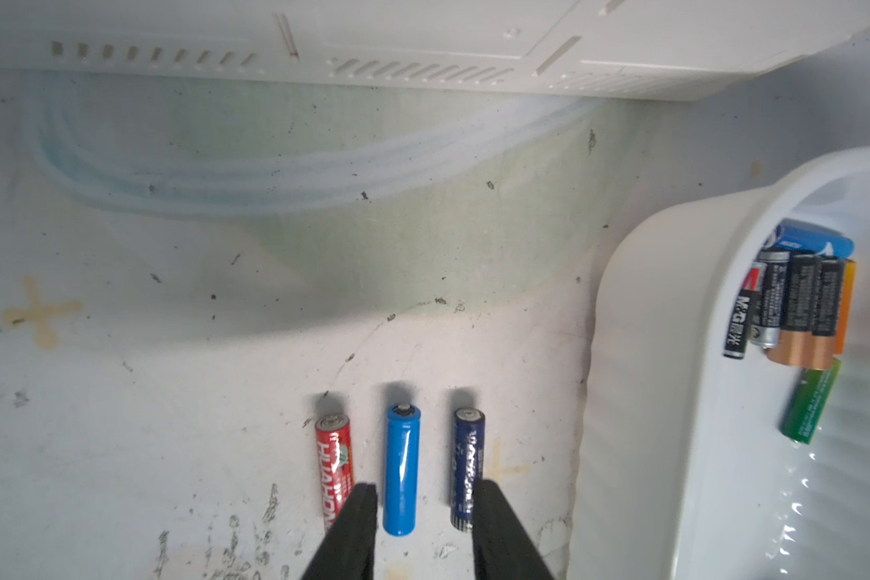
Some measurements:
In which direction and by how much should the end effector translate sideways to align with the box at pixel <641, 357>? 0.073 m to the right.
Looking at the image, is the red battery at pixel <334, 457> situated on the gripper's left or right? Left.
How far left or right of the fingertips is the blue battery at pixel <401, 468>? 0.009 m to the left.
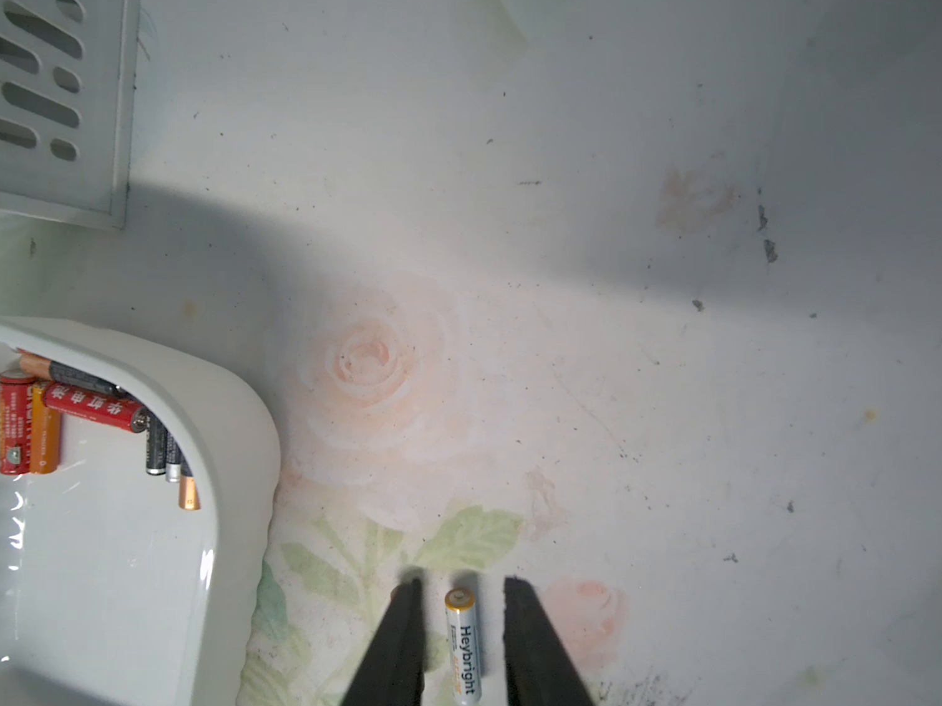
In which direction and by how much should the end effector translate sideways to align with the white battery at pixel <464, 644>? 0.006 m to the right.
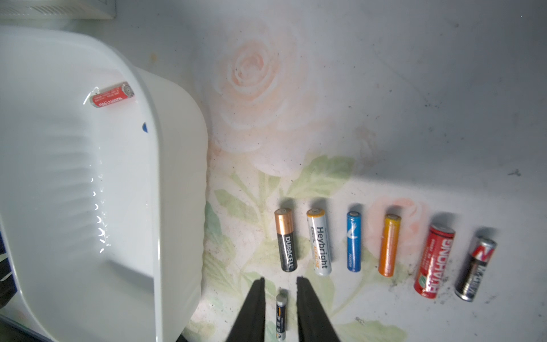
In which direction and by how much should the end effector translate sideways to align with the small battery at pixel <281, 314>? 0.005 m to the right.
